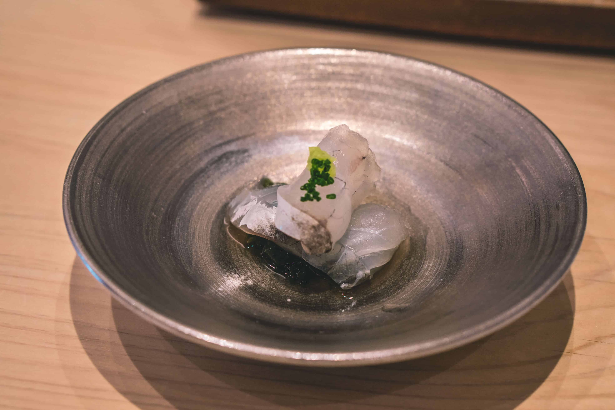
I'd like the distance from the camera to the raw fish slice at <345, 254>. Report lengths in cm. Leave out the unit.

21.9

